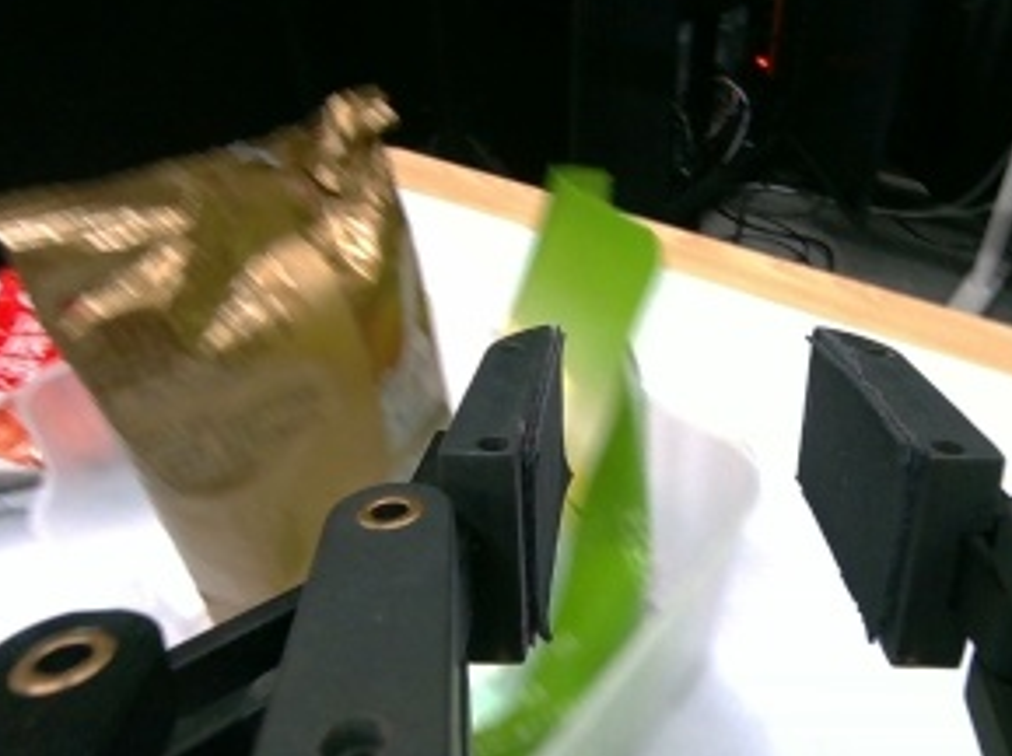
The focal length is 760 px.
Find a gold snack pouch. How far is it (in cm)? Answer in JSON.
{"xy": [218, 267], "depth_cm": 15.4}
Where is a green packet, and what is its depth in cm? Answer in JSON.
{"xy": [597, 253], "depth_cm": 14.7}
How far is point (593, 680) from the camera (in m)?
0.190
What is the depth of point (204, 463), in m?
0.167
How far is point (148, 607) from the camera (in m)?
0.292
